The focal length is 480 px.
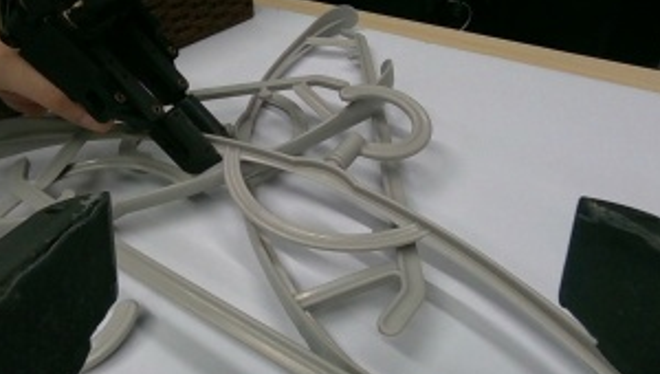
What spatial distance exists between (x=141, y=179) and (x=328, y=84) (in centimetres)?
15.4

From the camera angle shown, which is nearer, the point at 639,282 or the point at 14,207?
the point at 639,282

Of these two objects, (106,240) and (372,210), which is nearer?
(106,240)

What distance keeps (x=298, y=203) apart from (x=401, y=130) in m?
0.099

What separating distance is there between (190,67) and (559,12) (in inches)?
53.33

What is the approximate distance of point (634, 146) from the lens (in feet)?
1.008

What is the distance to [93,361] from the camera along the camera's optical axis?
198 millimetres

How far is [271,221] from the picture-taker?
0.814ft

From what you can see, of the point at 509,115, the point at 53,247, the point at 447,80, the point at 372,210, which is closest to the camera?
the point at 53,247

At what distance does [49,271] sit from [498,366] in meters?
0.181

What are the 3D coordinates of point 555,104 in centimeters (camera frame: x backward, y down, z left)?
(-34.9, -5.8, -15.8)

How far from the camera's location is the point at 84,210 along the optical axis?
0.255ft

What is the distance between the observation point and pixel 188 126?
0.257 m

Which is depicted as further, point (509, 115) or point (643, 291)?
point (509, 115)

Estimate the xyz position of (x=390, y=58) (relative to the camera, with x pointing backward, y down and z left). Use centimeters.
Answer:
(-41.8, -11.2, -5.2)

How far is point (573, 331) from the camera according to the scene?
0.201 metres

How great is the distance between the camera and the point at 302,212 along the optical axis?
27.1 centimetres

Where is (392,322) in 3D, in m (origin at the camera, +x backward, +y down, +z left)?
(-0.201, 0.056, -0.025)

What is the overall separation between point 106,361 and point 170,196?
0.098m

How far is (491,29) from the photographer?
166.9 cm

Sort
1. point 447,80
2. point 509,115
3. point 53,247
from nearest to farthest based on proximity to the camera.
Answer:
point 53,247
point 509,115
point 447,80

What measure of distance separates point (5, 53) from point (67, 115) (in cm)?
4.1

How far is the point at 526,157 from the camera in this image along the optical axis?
11.94 inches
